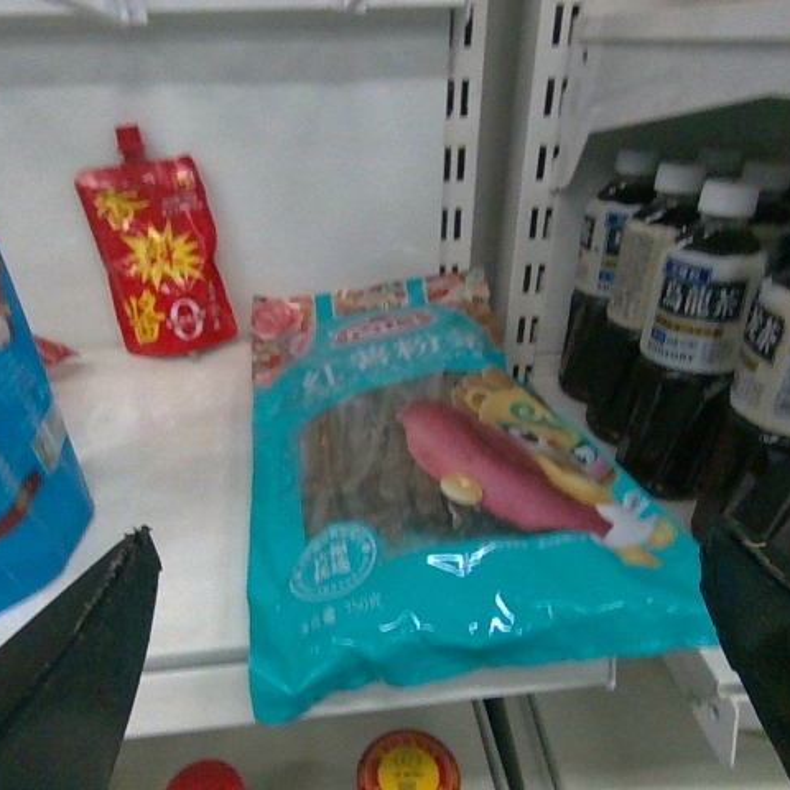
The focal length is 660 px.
If the gripper is at the image centre, which way, right or left, must it move in the image to get away from the white shelf board at x=158, y=427?
Right.
Which way must the camera pan, left or right, for the red pouch to arrive at the middle of the frame?
Left.
